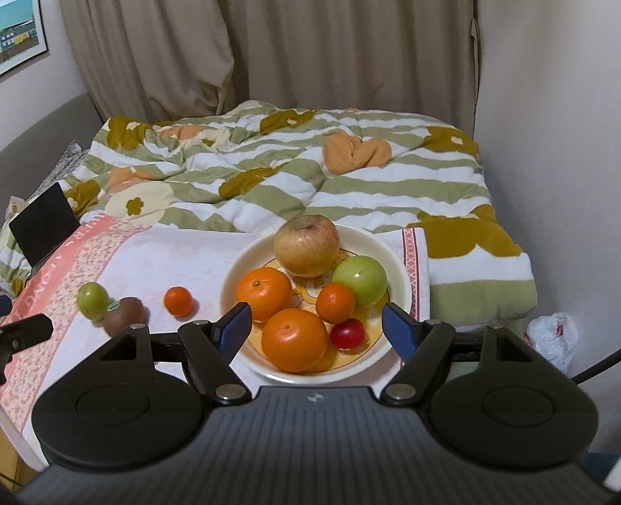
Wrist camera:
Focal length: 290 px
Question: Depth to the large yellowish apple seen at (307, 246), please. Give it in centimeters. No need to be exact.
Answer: Close to 30 centimeters.

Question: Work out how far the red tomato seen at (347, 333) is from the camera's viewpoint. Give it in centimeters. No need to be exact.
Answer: I'd say 26 centimeters.

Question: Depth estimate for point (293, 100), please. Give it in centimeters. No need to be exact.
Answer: Close to 138 centimeters.

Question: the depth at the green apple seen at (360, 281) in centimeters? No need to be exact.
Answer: That's 27 centimeters.

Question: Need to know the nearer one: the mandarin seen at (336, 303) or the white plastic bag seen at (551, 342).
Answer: The mandarin is closer.

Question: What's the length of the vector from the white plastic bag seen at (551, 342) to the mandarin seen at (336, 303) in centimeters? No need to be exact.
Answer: roughly 58 centimeters

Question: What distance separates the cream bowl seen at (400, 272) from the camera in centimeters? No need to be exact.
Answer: 30 centimeters.

